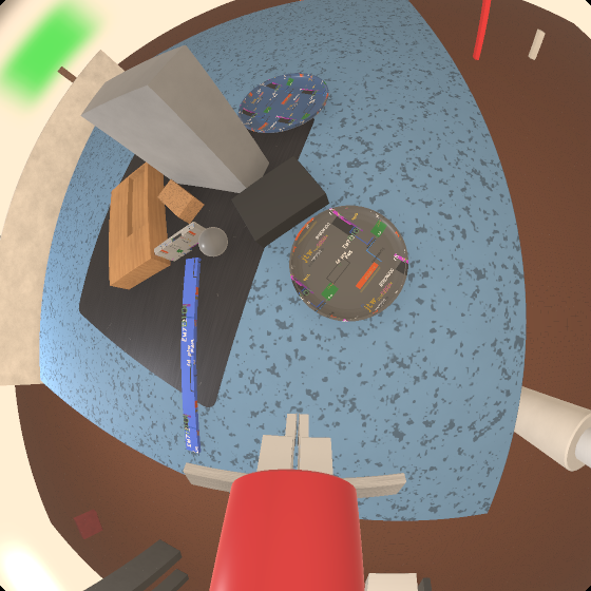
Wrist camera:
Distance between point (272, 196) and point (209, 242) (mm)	97
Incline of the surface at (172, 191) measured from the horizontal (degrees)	0
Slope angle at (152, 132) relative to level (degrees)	90
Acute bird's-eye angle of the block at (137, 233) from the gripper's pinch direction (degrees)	70
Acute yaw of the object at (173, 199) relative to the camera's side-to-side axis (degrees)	41
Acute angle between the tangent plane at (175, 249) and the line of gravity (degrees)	0
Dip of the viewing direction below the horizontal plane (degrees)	72
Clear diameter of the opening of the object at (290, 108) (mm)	153
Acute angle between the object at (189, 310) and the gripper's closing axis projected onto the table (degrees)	88
